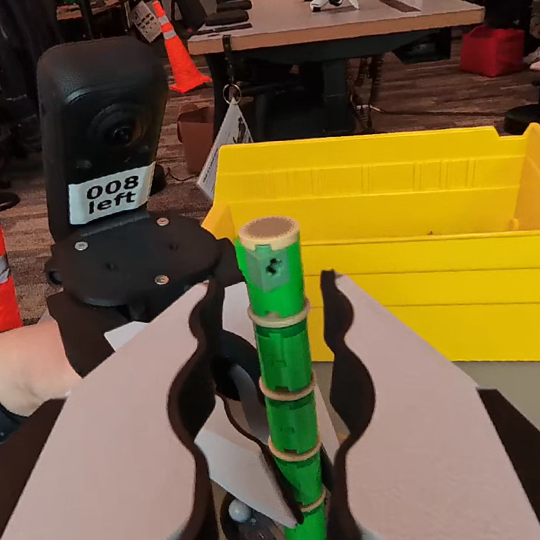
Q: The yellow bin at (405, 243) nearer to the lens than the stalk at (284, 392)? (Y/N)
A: N
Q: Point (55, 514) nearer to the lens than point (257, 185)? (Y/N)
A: Y
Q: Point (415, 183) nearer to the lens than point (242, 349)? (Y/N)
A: N
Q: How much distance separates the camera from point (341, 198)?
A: The camera is separated from point (341, 198) by 53cm.
